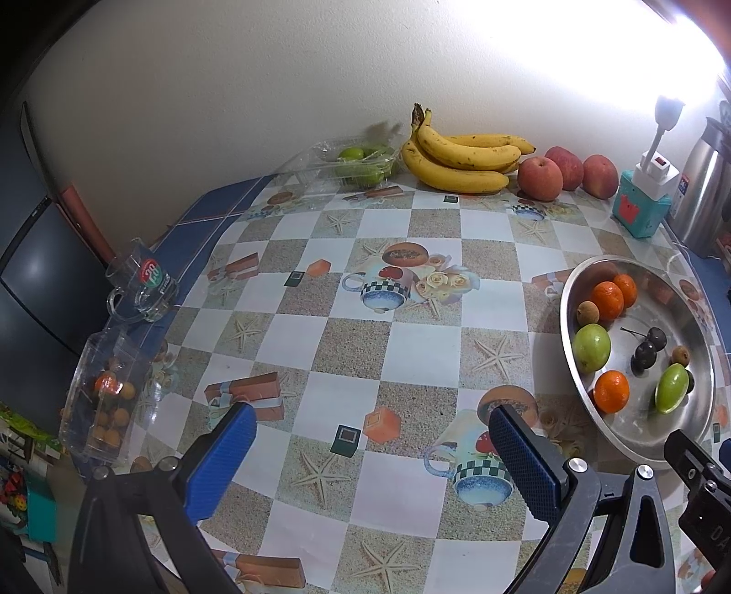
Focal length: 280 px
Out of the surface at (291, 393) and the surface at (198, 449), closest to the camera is the surface at (198, 449).
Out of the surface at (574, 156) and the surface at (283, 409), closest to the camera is the surface at (283, 409).
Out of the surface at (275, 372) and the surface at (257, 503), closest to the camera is the surface at (257, 503).
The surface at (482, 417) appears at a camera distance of 7.9 in.
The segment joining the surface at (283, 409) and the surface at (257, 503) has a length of 3.5 in.
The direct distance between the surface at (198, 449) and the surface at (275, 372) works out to 7.5 in.
